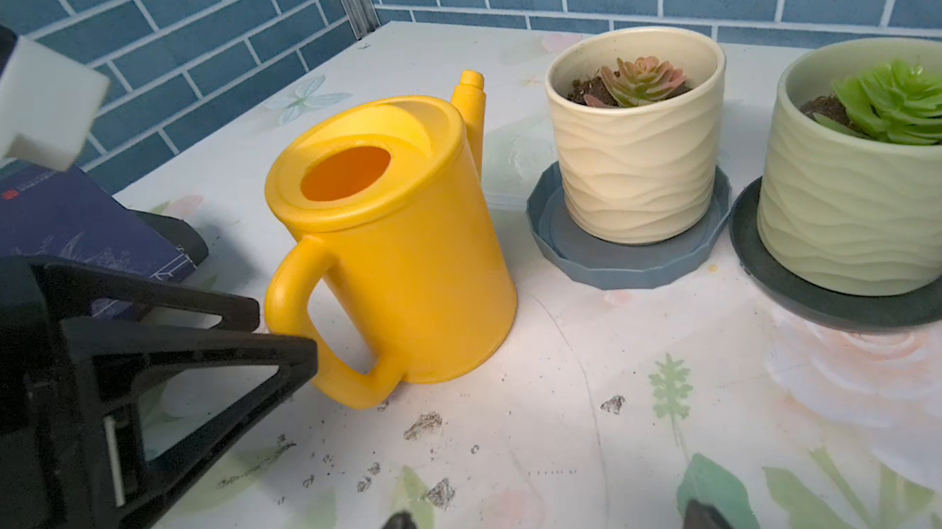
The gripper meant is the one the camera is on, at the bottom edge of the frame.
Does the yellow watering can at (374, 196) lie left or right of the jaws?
I'd say left.
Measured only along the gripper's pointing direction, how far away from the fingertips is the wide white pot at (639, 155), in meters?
0.202 metres more.
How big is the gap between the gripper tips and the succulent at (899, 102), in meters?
I'd put it at 0.250 metres.
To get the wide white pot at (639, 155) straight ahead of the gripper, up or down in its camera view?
Move up in the image.
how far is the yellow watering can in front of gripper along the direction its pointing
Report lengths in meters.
Around 0.124 metres to go.
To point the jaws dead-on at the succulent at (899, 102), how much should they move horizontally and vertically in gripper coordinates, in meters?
Go 0.172 metres right and 0.047 metres up.
